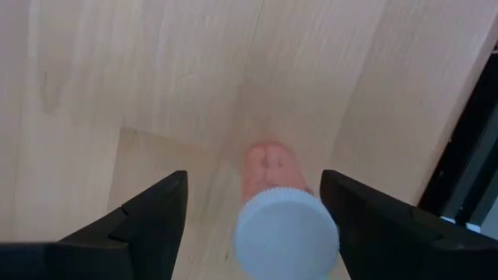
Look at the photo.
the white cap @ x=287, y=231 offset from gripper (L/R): 0.2 inches right
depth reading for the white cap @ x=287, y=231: 2.7 inches
